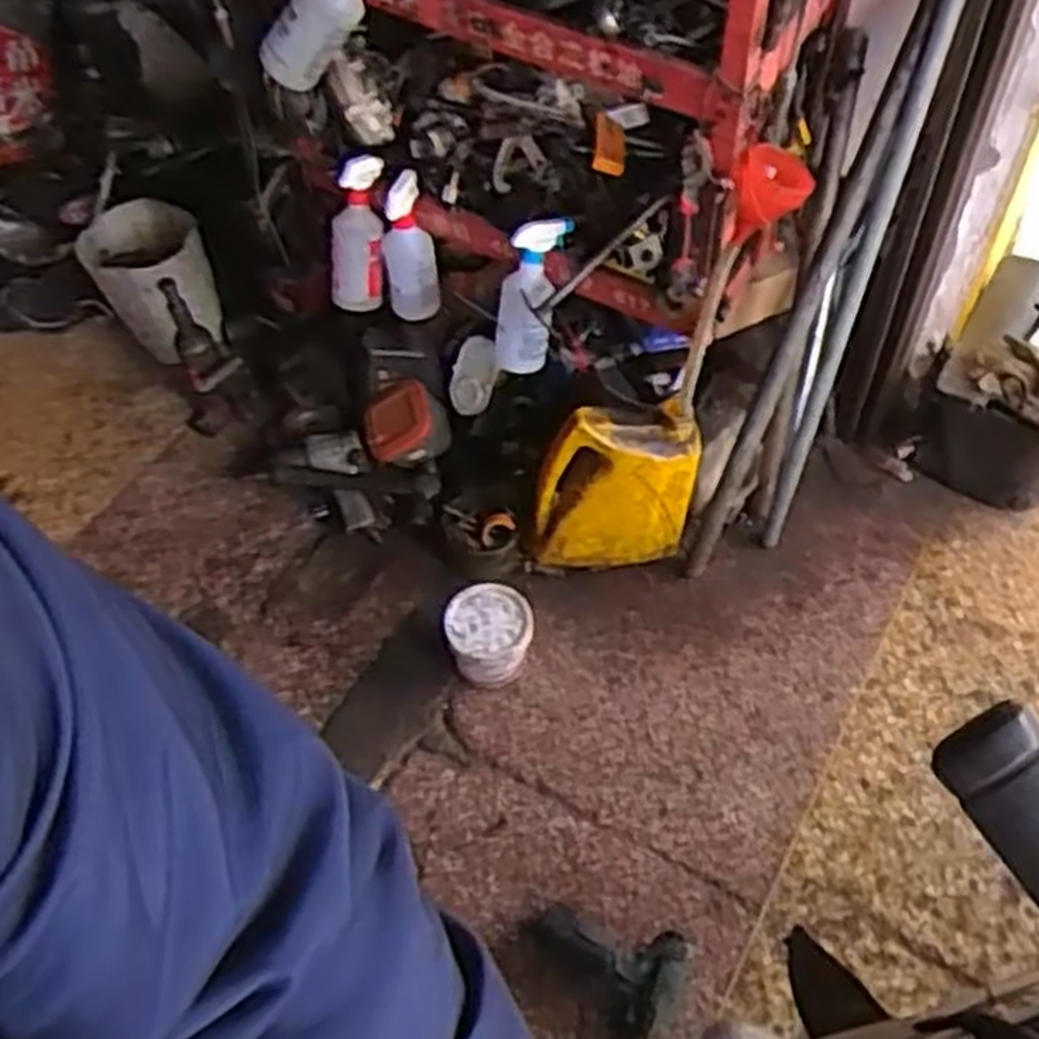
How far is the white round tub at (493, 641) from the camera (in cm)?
147.8
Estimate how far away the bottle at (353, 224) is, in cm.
147.7
